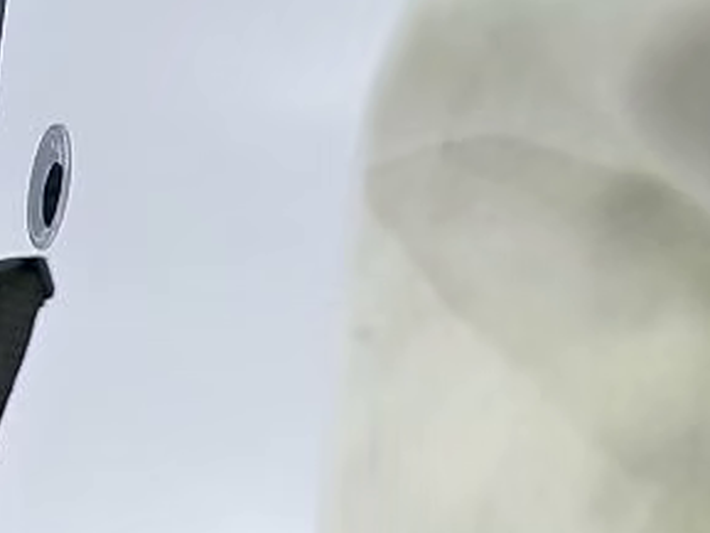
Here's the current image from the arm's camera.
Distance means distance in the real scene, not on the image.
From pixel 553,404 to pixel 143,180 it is 24 centimeters.
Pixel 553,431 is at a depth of 11 centimeters.
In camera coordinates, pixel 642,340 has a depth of 10 centimeters.
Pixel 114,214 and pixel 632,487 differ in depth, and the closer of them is pixel 632,487.
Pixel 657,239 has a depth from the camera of 10 centimeters.
